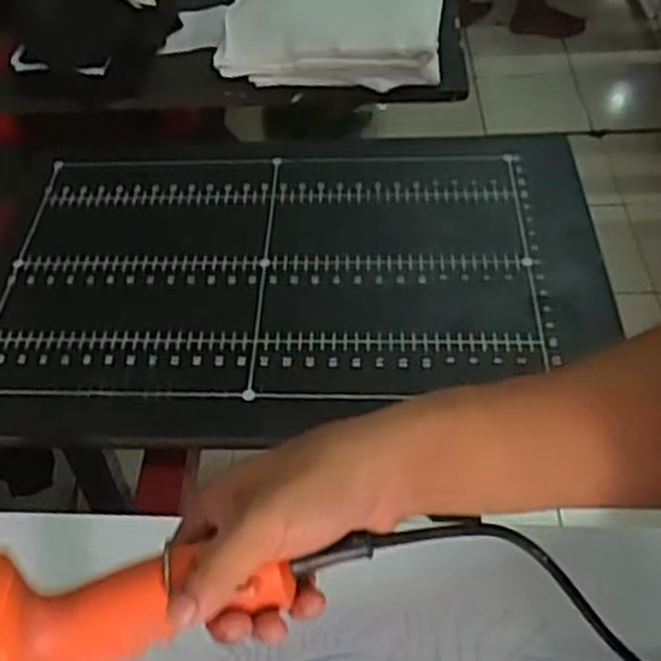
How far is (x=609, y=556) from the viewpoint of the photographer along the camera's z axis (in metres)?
0.578

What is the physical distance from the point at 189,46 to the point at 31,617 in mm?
901

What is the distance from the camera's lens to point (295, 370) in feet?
2.405

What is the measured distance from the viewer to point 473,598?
0.596m

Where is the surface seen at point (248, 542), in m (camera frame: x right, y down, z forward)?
(-0.036, 0.091, 0.368)

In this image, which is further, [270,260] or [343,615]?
[270,260]

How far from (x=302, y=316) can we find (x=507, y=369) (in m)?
0.198

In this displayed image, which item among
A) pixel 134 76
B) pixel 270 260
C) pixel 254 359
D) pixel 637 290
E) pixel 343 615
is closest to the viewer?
pixel 343 615

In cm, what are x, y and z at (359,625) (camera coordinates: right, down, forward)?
(1.9, 19.9, 58.5)

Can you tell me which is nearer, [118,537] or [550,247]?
[118,537]

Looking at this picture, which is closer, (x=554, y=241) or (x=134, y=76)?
(x=554, y=241)

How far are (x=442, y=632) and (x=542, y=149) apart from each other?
1.785ft

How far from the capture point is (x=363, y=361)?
0.738 metres

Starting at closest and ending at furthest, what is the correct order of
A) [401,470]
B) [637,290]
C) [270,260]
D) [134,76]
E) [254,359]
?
[401,470]
[254,359]
[270,260]
[134,76]
[637,290]

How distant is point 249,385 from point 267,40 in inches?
20.46

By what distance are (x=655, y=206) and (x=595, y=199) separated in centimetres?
15.1

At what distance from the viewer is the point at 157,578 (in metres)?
0.396

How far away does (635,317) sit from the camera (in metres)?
1.994

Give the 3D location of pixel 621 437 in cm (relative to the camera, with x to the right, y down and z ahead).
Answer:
(13.6, 5.0, 40.9)

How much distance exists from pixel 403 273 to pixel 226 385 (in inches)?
8.13

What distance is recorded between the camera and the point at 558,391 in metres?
0.413

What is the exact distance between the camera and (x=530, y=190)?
89.1cm

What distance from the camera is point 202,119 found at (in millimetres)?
1219
